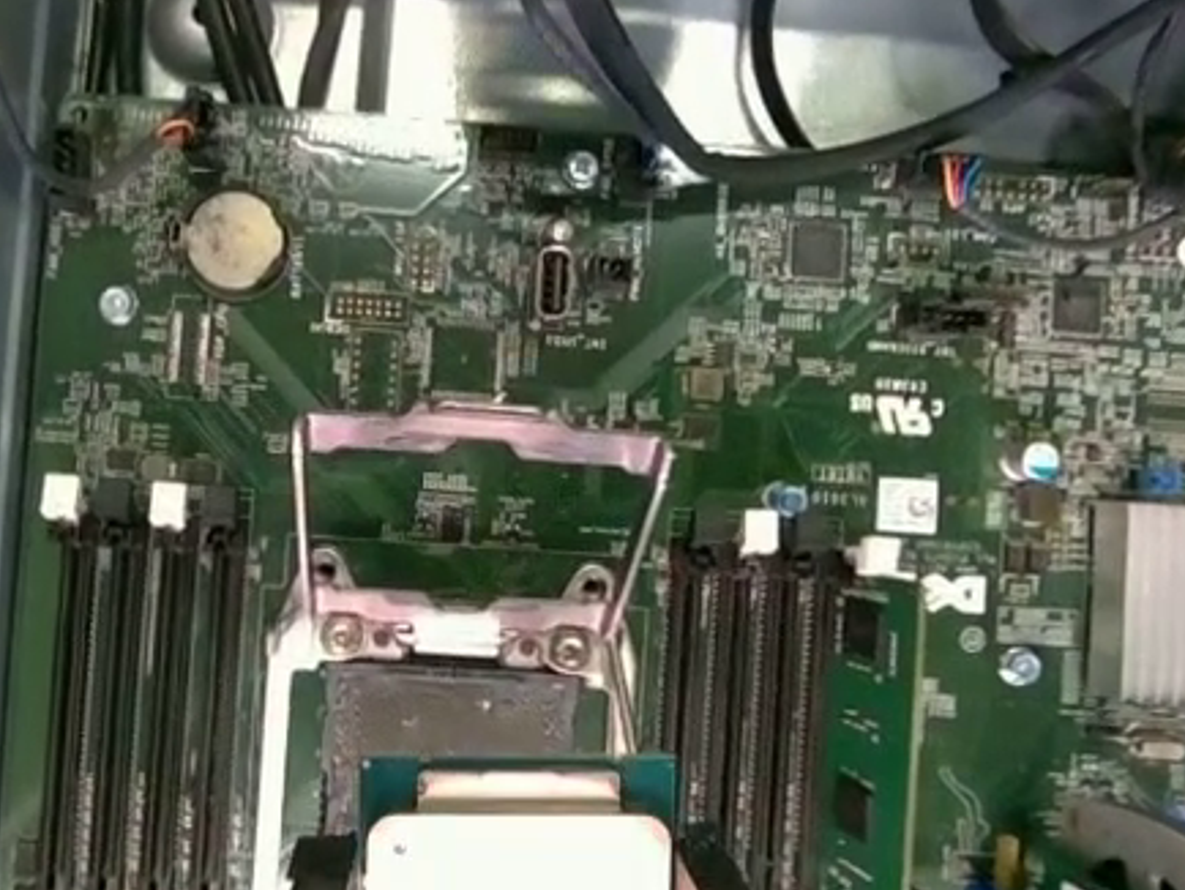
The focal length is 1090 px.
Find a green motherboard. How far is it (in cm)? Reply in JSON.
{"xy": [902, 410], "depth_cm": 23.0}
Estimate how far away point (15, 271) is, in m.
0.22
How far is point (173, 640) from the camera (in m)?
0.22
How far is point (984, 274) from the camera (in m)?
0.23
